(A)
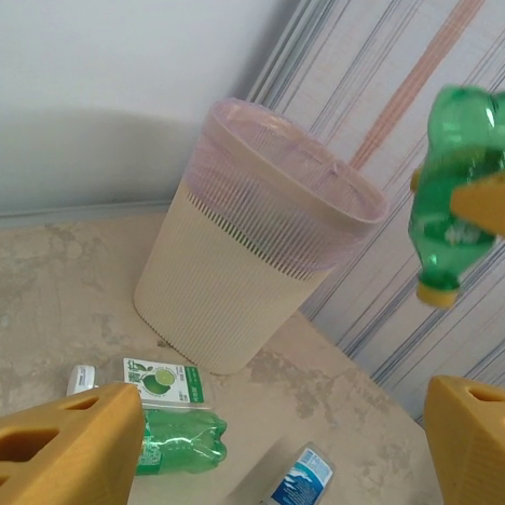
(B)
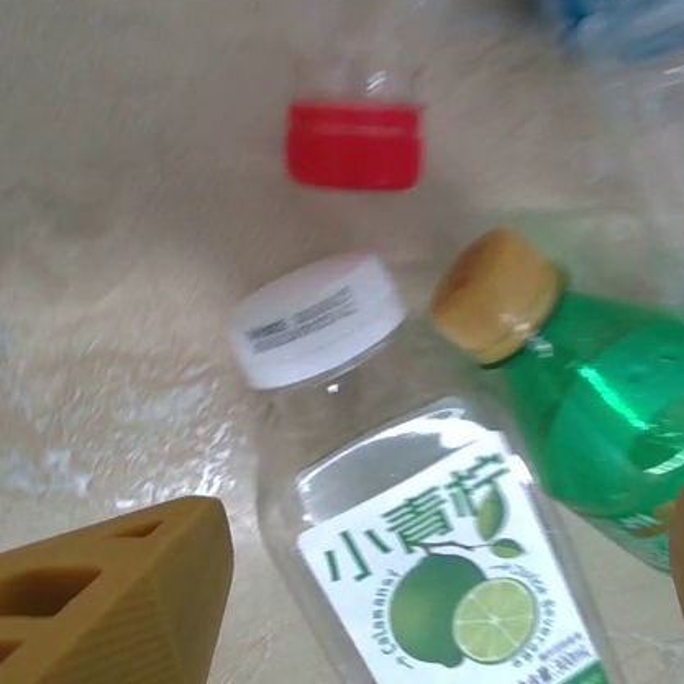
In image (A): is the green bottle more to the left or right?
right

